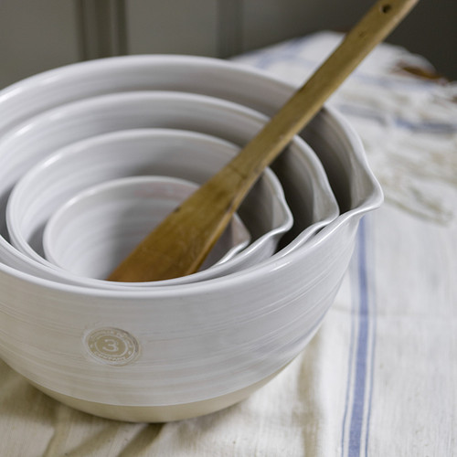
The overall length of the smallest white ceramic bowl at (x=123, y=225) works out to sixteen centimetres.
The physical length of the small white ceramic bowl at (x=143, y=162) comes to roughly twenty-one centimetres.
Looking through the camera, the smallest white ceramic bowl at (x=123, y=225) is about seventy-eight centimetres away.
